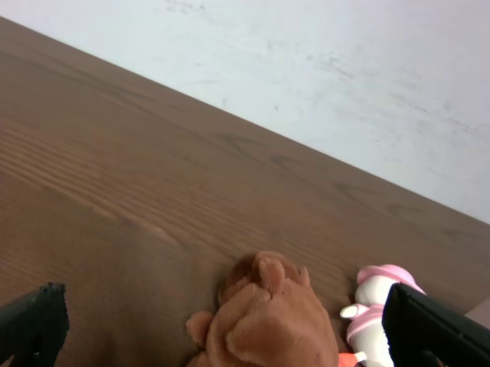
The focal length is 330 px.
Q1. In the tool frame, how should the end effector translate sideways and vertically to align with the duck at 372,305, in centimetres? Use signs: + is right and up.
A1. [13.7, -15.7]

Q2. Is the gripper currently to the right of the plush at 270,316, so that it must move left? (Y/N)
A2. N

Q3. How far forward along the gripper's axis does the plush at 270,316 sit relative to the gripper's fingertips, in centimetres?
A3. 6.2

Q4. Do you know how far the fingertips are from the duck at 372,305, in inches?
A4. 10.1

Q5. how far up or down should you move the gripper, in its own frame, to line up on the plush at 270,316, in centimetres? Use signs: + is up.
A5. -7.5

